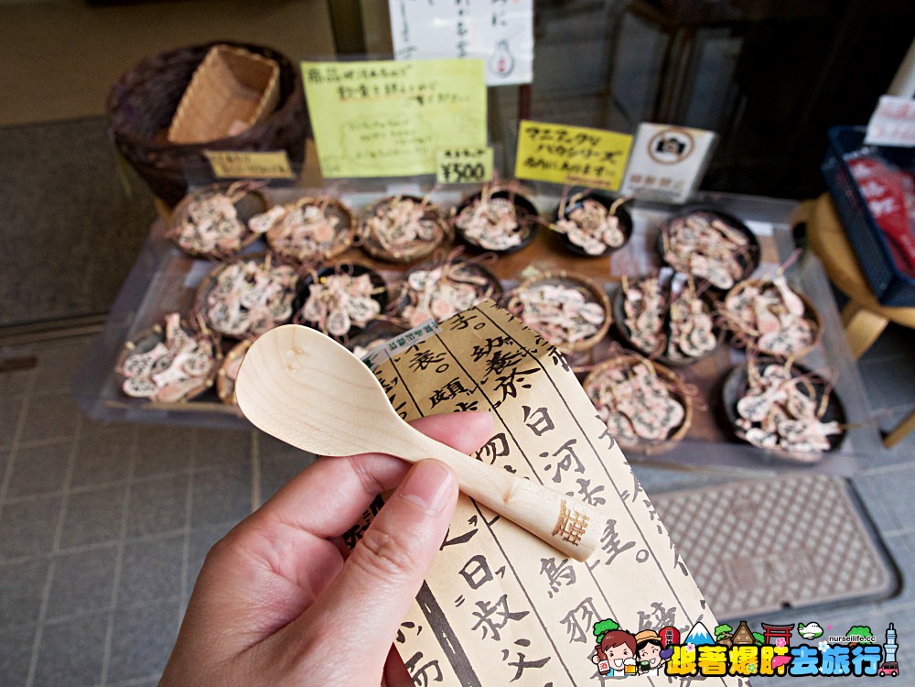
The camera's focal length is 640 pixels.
Question: Any idea how far the paper with japanese calligraphy located at x=393, y=114 is from point x=625, y=308? Roughly is fine.
Answer: Best guess: 18in.

Question: Any idea how far the ¥500 price tag located at x=464, y=165 is from the shop display table located at x=546, y=256? Roughly is fine.
Answer: Best guess: 8in.

Question: Any idea how far point x=863, y=15 is from point x=80, y=266? Roughly is fine.
Answer: Best guess: 63in.

Question: What's the depth to the shop display table? Roughly is fine.
Answer: Estimated at 40in.

Question: What depth would a depth sensor at the camera report for the ¥500 price tag? Roughly is fine.
Answer: It's about 40in away.

Question: What's the depth of point x=863, y=15 in this frame? Roughly is fine.
Answer: The camera is 41in from point x=863, y=15.

Question: Answer this for the image: point x=391, y=68 closer to the camera than point x=80, y=266? True or false?
Answer: true

